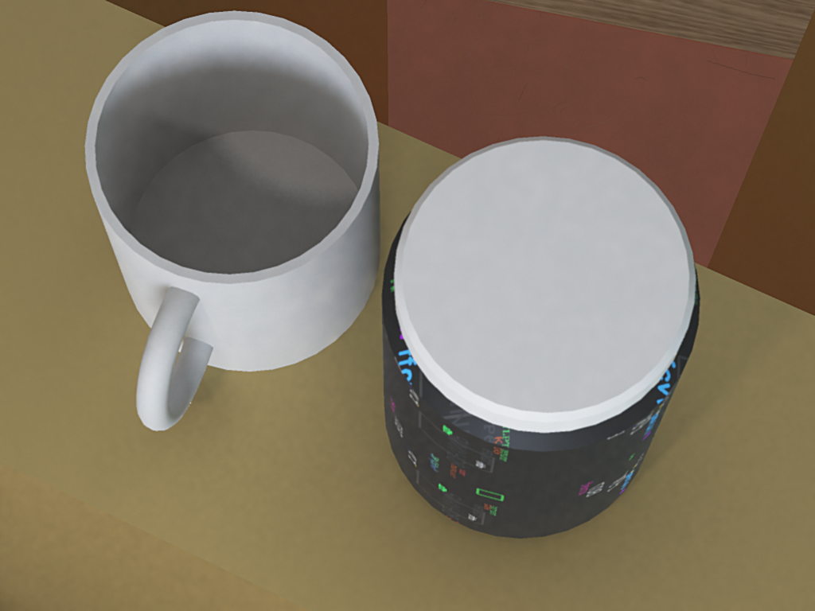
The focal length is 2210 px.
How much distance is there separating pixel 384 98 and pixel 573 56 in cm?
16.3

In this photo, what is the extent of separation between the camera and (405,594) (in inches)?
28.28

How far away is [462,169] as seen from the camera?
610mm

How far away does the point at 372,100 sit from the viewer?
4.436 ft

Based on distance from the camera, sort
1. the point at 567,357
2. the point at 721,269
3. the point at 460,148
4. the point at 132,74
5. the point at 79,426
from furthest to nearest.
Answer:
the point at 460,148, the point at 721,269, the point at 79,426, the point at 132,74, the point at 567,357

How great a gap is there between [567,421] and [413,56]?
891mm

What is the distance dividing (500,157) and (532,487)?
102 mm

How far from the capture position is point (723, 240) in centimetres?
127.5

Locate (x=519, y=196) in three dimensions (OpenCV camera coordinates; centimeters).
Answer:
(3.1, -3.0, 60.8)

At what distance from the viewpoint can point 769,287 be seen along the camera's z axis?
1.187m

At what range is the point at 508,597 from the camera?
2.356 feet

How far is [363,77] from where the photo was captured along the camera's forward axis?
131.1 cm

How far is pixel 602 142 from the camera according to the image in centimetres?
144.1

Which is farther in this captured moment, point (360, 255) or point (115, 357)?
point (115, 357)

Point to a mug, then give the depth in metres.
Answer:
(235, 193), 0.756 metres

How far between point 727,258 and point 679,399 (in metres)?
0.547

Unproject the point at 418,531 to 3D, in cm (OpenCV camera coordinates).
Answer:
(0.4, 7.4, 72.5)

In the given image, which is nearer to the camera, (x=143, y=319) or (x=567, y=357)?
(x=567, y=357)
